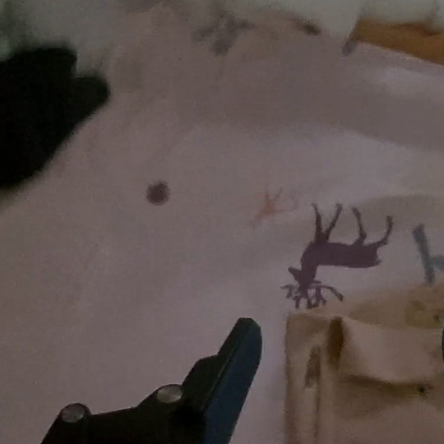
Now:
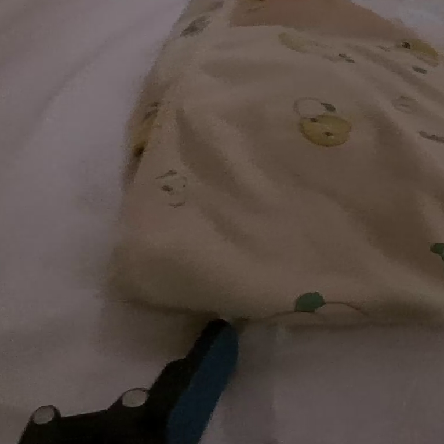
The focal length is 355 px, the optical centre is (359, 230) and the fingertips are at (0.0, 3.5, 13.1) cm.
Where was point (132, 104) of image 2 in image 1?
out of view
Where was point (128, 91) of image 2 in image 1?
[272, 437]
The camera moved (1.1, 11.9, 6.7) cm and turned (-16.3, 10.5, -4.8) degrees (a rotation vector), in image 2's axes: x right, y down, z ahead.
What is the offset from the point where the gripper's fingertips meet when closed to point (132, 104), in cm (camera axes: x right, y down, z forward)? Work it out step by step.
Match in image 1: out of view, so can't triangulate
Depth ≈ 11.5 cm
Right of the camera ≈ -9.2 cm
Down from the camera ≈ -5.1 cm
From the fingertips = (right, down, depth) - fingertips = (-9.2, -5.1, 11.5) - (0.0, 3.5, 13.1) = (-9.2, -8.6, -1.6) cm
Is that point where the fingertips would close? no
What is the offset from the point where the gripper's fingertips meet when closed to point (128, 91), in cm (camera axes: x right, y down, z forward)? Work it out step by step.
Match in image 1: (272, 437)
Lens distortion: too large to triangulate
Depth ≈ 11.8 cm
Right of the camera ≈ -9.8 cm
Down from the camera ≈ -5.9 cm
From the fingertips = (right, down, depth) - fingertips = (-9.8, -5.9, 11.8) - (0.0, 3.5, 13.1) = (-9.8, -9.4, -1.3) cm
Is that point where the fingertips would close? no
